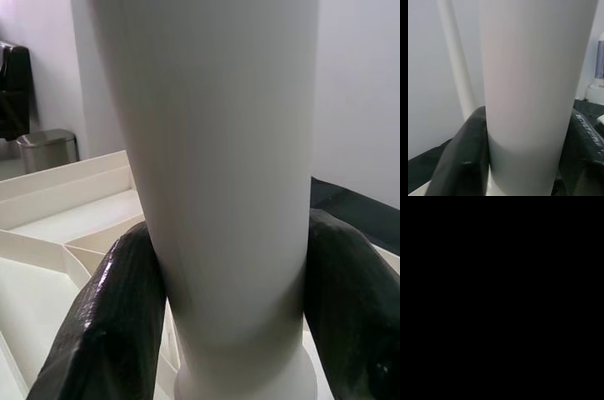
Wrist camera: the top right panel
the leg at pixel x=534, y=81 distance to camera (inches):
2.1
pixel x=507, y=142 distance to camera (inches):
2.4
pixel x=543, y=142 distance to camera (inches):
2.4
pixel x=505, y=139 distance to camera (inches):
2.4
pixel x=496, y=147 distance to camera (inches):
2.5
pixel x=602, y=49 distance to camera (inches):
33.2
